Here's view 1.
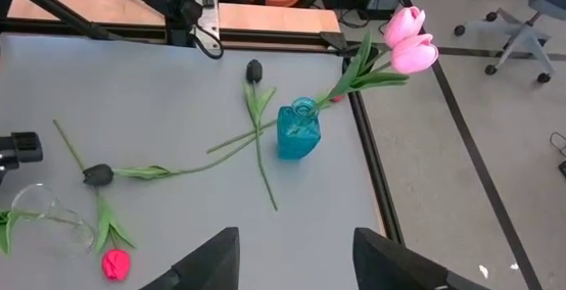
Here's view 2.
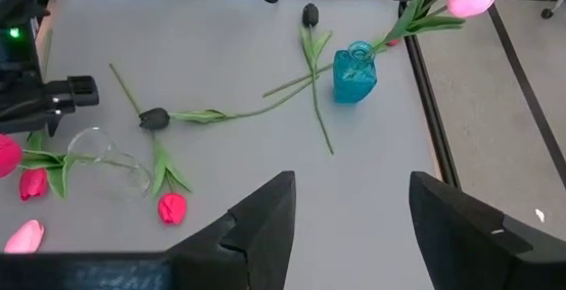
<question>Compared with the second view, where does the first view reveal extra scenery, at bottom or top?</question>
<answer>Top</answer>
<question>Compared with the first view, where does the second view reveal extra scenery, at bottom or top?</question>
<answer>Bottom</answer>
